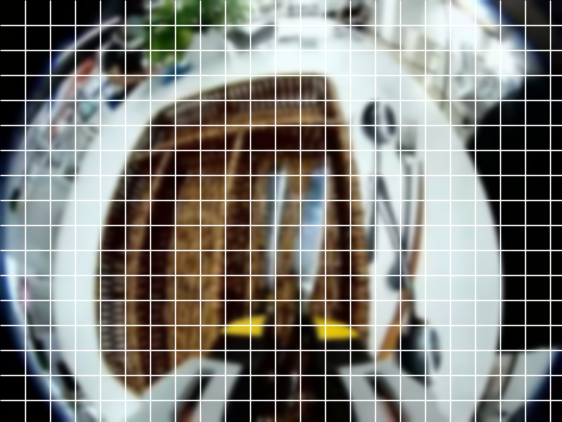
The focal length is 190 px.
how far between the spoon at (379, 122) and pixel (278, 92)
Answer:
I get 13 centimeters.
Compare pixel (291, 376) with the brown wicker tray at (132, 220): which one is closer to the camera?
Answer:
Pixel (291, 376) is in front.
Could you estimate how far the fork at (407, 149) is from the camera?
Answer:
The depth is 17 centimeters.
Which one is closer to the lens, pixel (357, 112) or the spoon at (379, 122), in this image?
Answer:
The spoon at (379, 122) is closest.
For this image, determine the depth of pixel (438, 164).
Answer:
It's roughly 17 centimeters from the lens.
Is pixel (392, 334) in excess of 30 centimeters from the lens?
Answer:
no
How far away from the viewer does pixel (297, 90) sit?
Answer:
The depth is 18 centimeters.
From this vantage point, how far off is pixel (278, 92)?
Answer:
It's roughly 18 centimeters from the lens.
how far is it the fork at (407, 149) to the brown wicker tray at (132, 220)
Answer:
That's roughly 35 centimeters.
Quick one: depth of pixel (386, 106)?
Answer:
About 16 centimeters from the camera.
